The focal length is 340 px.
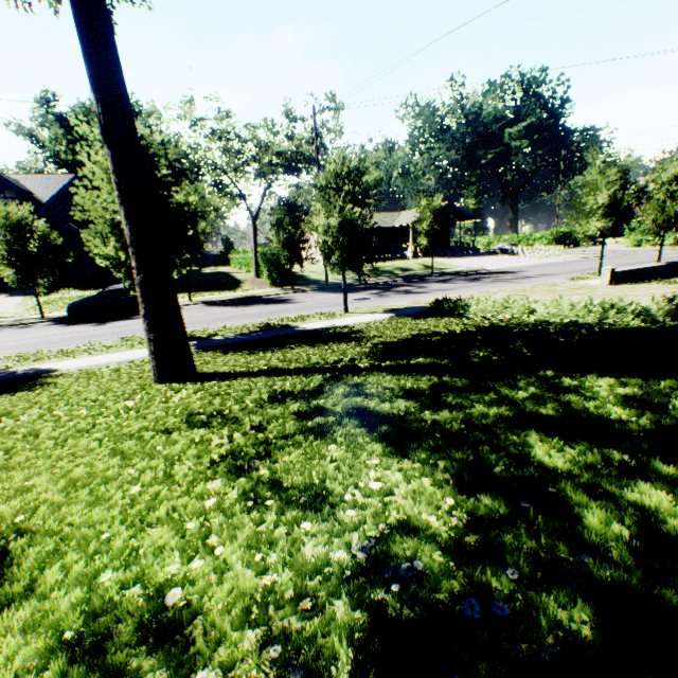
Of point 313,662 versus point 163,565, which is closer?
point 313,662

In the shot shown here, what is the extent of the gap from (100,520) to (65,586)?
559mm

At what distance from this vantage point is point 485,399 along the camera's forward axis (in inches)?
151

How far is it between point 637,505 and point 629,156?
23.8 meters

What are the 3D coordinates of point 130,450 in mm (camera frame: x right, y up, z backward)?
(-2270, -1219, -3697)

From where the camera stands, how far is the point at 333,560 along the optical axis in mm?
1871

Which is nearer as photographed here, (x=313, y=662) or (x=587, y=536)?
(x=313, y=662)

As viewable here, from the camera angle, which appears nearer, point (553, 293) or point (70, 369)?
point (70, 369)

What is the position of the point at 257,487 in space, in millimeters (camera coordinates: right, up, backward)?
(-634, -1164, -2650)

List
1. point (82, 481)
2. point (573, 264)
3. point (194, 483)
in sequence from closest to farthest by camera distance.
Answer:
point (194, 483), point (82, 481), point (573, 264)

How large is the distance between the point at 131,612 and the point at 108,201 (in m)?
11.5

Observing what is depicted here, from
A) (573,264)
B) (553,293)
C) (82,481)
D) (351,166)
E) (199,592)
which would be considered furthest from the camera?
(573,264)

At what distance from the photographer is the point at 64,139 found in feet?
197

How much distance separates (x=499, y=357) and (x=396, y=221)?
44.0 m

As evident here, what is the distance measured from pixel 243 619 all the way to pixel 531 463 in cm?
221

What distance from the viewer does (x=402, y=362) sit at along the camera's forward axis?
19.3 ft

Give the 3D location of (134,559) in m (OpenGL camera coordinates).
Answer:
(-1.25, -1.35, -2.07)

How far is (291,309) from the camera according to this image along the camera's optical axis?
17359 mm

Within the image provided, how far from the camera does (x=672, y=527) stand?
1.83 meters

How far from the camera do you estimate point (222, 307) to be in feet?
64.5

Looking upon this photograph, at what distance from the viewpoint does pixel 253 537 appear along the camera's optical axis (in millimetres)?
2158

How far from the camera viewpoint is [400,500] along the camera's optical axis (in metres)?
2.40

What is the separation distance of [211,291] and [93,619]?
28.0 meters
